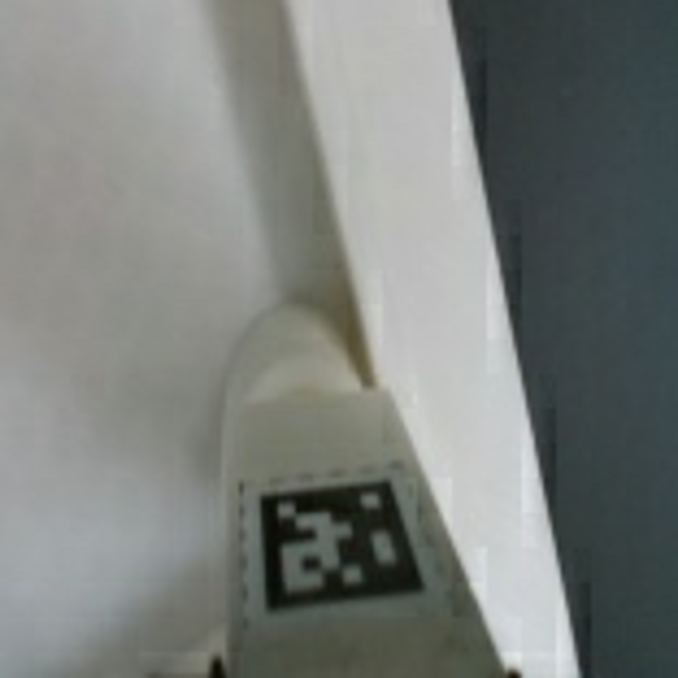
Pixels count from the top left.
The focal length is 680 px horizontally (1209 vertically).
### How far away does the point at (554, 519) sit from the point where this was shot? Answer in cm. A rough figure will do.
18 centimetres.

### How far apart are the point at (428, 136) and the point at (167, 362) in real space, point to point? Answer in cm. A rough figure will do.
7 centimetres.

### From this vantage point, how far off is the point at (262, 341)? Answer in cm. A rough figure will do.
16 centimetres.

### The point at (167, 362) or the point at (432, 106): which one is farther away from the camera?
The point at (167, 362).

### distance the point at (262, 341) and the point at (432, 106)
Answer in cm. A rough figure will do.
5 centimetres.

### I need to know: is the point at (184, 97) over 20 centimetres from the camera? Answer yes or no.
No.

### is the point at (571, 41) further away than 30 centimetres from cam
Answer yes or no.
No.

